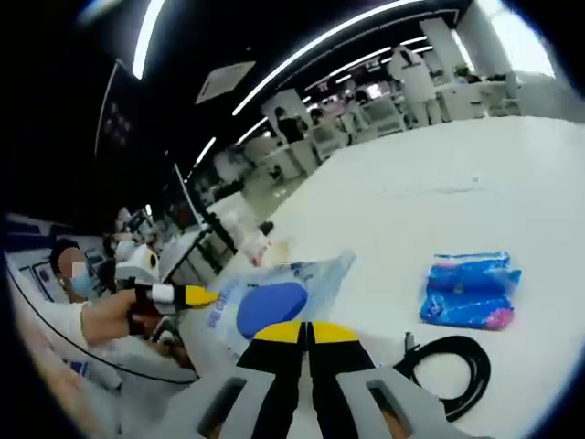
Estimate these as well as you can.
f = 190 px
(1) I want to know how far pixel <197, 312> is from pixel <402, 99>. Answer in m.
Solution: Approximately 2.950 m.
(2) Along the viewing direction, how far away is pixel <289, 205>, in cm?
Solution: Approximately 78.0 cm.
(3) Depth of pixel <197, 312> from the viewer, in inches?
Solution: The camera is 19.4 in from pixel <197, 312>.
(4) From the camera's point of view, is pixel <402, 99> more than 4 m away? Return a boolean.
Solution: False
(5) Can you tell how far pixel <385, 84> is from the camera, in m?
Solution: 2.163 m, roughly.
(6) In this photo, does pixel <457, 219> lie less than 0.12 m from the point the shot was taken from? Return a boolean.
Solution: False
